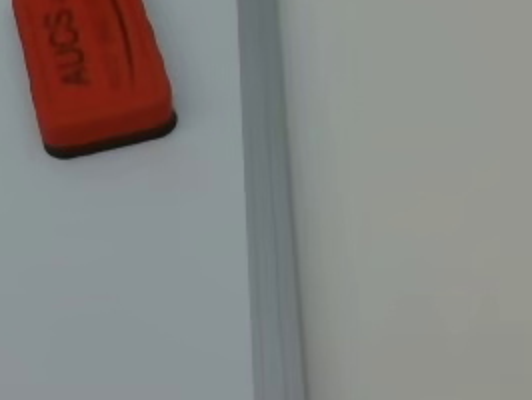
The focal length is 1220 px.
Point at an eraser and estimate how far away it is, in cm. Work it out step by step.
Pixel: (97, 67)
Endpoints: (27, 66), (155, 36)
Span in the image = √((155 − 27)² + (66 − 36)²) = 131 px
True span ≈ 5.6 cm
Distance = focal length × true span / span in the image = 1220 × 5.6 / 131 = 52.2 cm
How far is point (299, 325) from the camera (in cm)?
43.5
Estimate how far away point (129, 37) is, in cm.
52.0
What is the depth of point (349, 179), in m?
0.48
